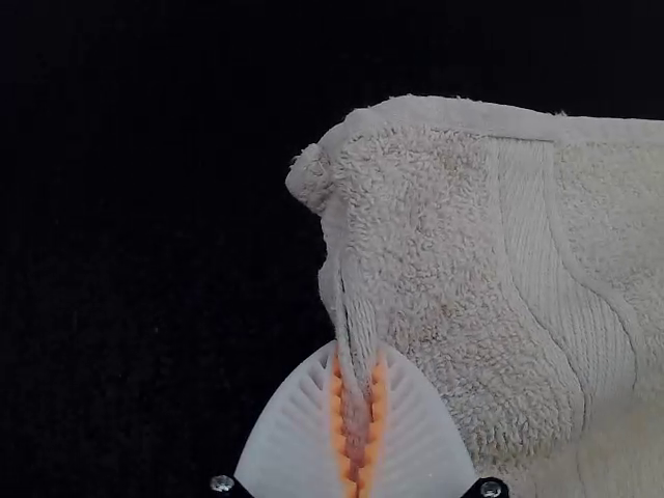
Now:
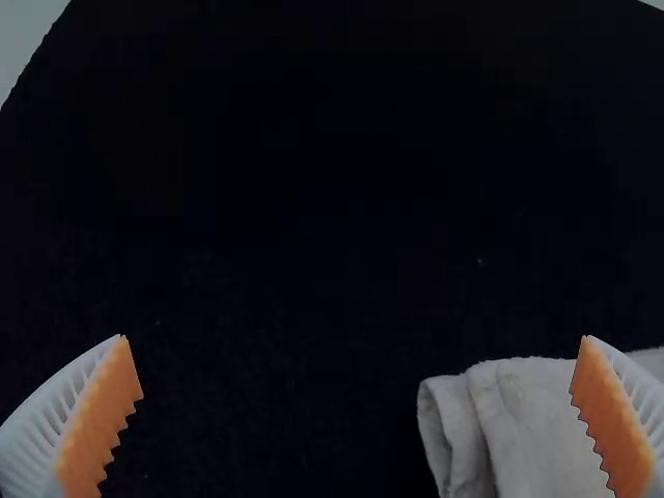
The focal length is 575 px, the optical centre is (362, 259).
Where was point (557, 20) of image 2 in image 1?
out of view
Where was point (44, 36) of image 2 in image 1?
out of view
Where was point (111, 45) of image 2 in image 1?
out of view
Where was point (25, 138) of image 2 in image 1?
out of view
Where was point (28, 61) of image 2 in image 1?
out of view
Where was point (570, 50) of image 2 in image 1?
out of view
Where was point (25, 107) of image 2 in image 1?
out of view
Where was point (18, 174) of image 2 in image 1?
out of view
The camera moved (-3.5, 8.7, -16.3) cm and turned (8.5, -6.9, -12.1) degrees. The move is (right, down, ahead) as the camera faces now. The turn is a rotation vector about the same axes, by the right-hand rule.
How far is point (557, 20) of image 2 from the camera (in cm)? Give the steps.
In image 1: out of view, so can't triangulate
Estimated depth ≈ 56.5 cm
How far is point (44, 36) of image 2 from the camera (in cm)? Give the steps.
In image 1: out of view, so can't triangulate
Estimated depth ≈ 38.6 cm
